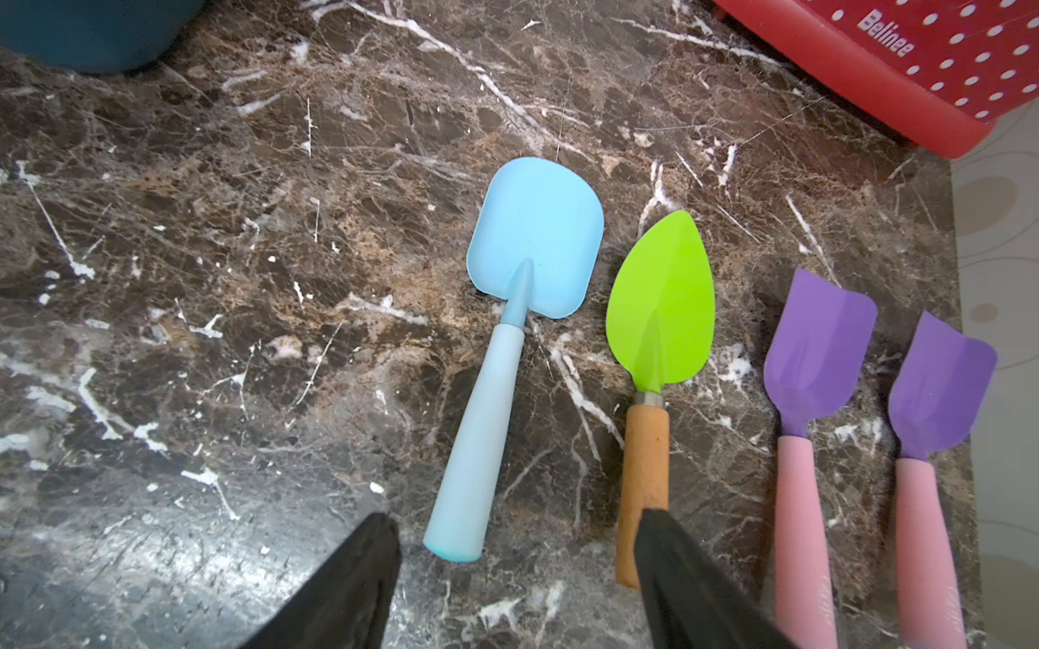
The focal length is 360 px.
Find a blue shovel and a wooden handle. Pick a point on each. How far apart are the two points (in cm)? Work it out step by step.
Blue shovel: pixel (536, 242), depth ≈ 21.1 cm
Wooden handle: pixel (647, 438), depth ≈ 19.0 cm
Gap across the image ≈ 11.5 cm
Depth gap = 21.1 - 19.0 = 2.1 cm
Distance = √(gap across the image² + depth gap²) = √(11.5² + 2.1²) = 11.7 cm
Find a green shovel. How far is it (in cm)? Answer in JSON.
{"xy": [662, 298], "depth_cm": 22.8}
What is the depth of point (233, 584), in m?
0.156
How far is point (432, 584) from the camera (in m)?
0.173
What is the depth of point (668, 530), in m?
0.083
